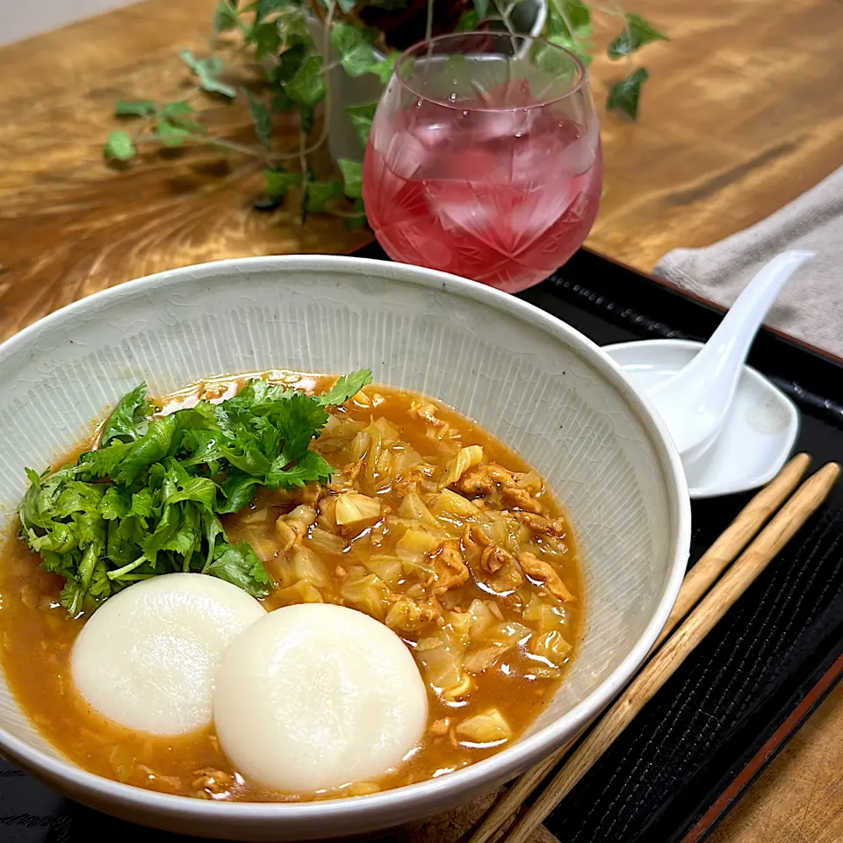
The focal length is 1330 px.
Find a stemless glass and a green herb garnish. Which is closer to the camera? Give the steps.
Stemless glass: at (484, 159), depth ≈ 50.0 cm
Green herb garnish: at (174, 487), depth ≈ 40.0 cm
Depths: 40.0 < 50.0
Answer: green herb garnish
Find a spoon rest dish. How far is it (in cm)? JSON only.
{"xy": [742, 426], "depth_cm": 49.6}
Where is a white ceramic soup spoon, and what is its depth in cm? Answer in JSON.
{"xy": [719, 363], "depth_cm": 49.9}
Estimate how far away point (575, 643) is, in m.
0.393
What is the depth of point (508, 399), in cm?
45.3
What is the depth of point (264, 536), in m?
0.417
